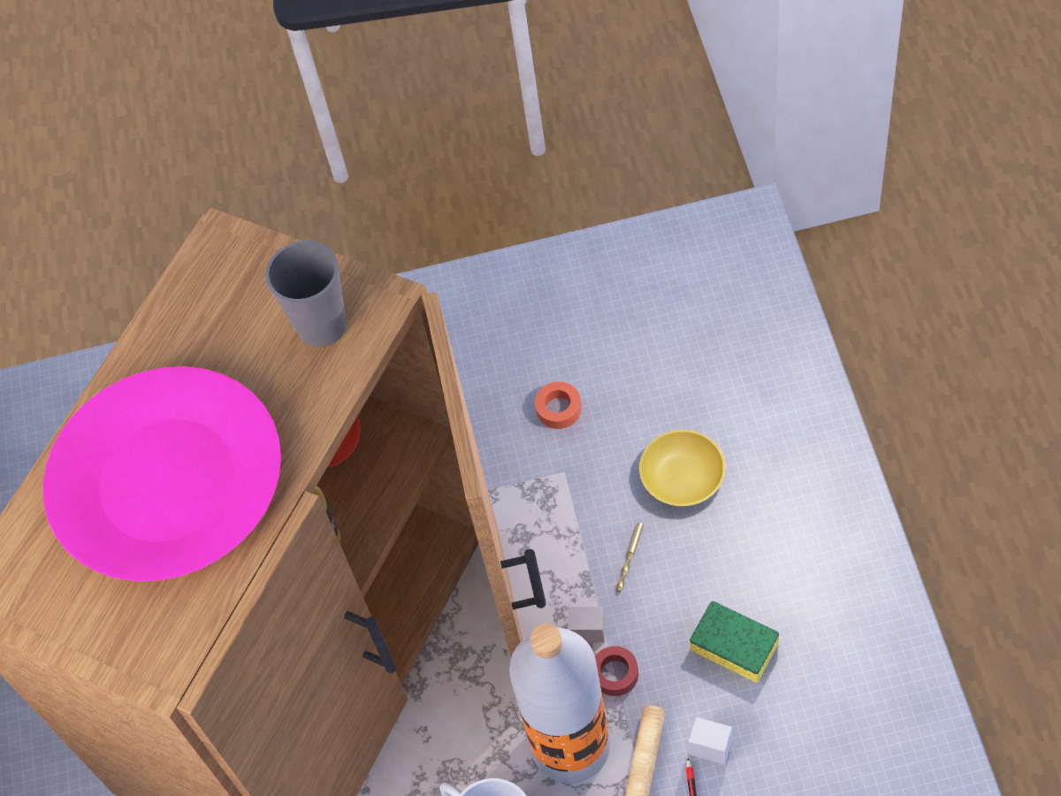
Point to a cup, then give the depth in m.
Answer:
(306, 279), 1.698 m

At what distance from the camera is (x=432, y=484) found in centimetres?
210.7

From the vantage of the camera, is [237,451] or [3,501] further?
[3,501]

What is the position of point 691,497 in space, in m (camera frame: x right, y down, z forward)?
(0.192, 0.118, 2.169)

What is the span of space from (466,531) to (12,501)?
64.1 centimetres

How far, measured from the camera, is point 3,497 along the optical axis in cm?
226.8

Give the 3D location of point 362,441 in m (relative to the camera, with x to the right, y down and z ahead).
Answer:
(-0.180, 0.047, 1.947)

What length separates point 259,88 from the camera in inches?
142.14

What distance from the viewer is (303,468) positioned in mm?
1650

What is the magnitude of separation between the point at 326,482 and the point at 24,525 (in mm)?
370

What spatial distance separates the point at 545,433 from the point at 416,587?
0.257 m

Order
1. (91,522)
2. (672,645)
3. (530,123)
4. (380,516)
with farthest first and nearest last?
(530,123) > (672,645) > (380,516) > (91,522)

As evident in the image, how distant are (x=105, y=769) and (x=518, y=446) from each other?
0.625m

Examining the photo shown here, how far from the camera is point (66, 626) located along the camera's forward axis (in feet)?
5.229

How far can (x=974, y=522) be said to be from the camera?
299.6 cm

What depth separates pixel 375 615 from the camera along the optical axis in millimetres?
2119

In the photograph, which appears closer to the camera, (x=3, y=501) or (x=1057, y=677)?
(x=3, y=501)

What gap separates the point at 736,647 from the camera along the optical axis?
2042 millimetres
